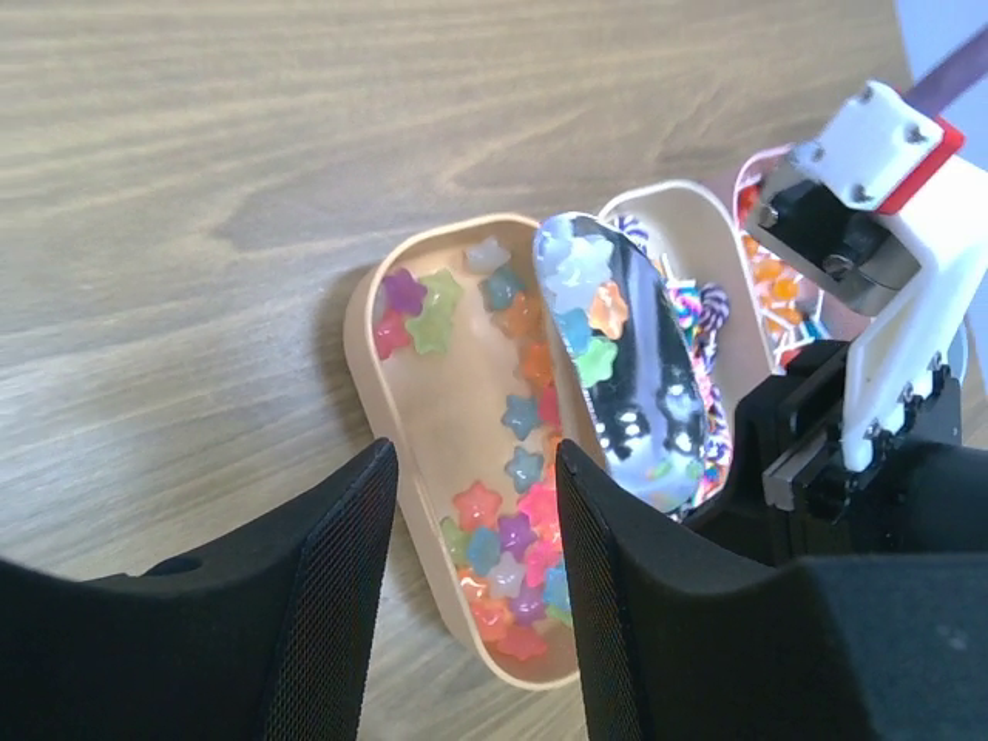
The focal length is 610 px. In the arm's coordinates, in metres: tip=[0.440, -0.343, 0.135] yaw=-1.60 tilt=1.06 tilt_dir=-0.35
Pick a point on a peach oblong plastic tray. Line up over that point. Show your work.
Peach oblong plastic tray: pixel (437, 402)
Where the gripper would land: (345, 449)
Gap right in the picture ~ 0.037 m
Gap up in the picture ~ 0.021 m
Picture right, in the arm's axes = (cos(yaw), sin(yaw)) = (cos(-1.60), sin(-1.60)) = (-0.029, -1.000)
Picture up, in the arm's axes = (-sin(yaw), cos(yaw)) = (1.000, -0.029)
Move = gap right * picture right + gap up * picture up = 0.037 * (-0.029, -1.000) + 0.021 * (1.000, -0.029) = (0.020, -0.038) m
Target = tip + move = (0.440, -0.343) + (0.020, -0.038) = (0.460, -0.381) m
Length of the move = sqrt(0.020**2 + (-0.038)**2) = 0.043 m
Lined up before moving (within 0.02 m)? 0.043 >= 0.02, so no
